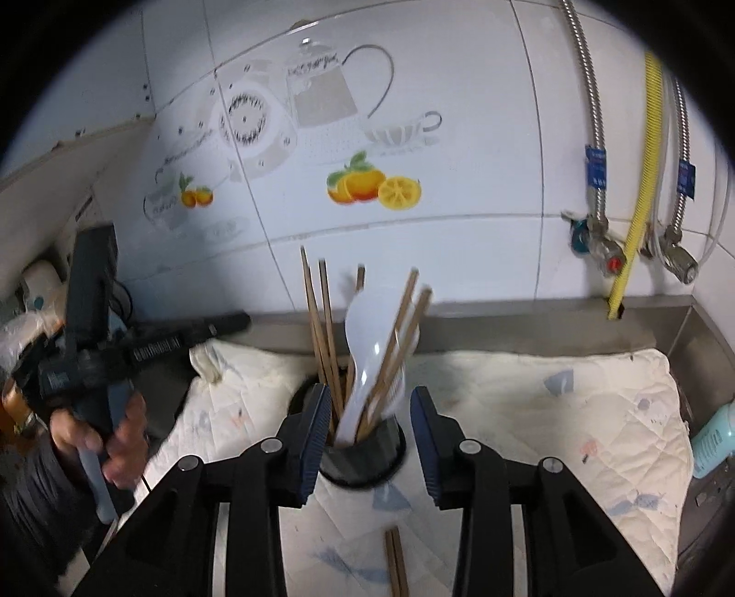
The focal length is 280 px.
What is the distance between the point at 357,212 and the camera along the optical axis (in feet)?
0.966

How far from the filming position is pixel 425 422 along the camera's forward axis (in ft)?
0.306

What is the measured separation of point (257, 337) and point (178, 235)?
21.4 centimetres

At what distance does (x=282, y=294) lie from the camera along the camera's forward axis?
389 millimetres

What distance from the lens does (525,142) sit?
20.5 centimetres

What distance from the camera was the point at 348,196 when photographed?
28.5cm

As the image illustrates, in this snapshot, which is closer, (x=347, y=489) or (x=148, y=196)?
(x=347, y=489)

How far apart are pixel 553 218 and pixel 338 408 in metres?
0.313

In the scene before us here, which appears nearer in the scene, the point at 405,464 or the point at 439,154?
the point at 439,154

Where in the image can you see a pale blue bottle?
(714, 441)

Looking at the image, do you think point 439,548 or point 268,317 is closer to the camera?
point 439,548

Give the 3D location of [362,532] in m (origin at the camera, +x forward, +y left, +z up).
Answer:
(0.238, 0.007, -0.231)

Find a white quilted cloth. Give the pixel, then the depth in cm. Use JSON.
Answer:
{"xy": [551, 391], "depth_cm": 30.1}

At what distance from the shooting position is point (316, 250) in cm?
33.5

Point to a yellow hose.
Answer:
(648, 160)

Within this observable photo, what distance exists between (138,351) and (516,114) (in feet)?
1.158

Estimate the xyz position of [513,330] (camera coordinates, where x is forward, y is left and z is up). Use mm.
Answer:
(317, -179, -16)

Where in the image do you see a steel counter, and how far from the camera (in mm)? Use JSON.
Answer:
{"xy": [505, 321], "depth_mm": 311}

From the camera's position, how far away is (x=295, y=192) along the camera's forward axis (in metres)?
0.291

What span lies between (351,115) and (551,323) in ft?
1.079

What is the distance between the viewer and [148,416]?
352mm

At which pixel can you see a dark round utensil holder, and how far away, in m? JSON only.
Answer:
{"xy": [362, 452], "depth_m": 0.233}

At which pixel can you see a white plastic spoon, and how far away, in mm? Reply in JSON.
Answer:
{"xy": [367, 340], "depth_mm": 268}
